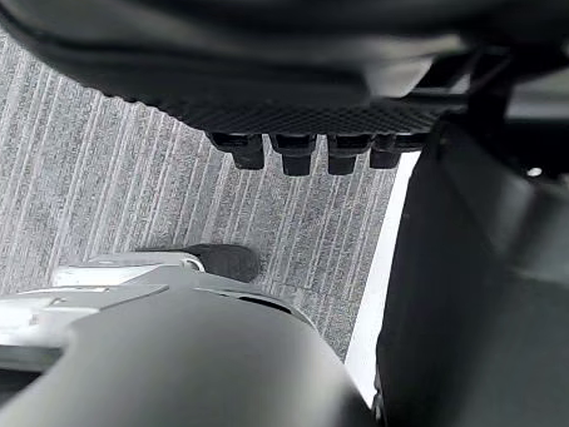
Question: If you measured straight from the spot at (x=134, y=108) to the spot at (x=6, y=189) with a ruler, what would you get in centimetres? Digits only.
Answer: 20.1

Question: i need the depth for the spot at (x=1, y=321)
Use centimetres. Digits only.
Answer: 11.7

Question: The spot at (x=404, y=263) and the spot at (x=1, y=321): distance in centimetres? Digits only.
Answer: 12.0

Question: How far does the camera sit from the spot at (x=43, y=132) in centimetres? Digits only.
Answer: 54.0

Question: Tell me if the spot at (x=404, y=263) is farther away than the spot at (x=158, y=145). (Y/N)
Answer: N

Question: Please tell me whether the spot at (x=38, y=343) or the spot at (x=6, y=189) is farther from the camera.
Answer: spot at (x=6, y=189)

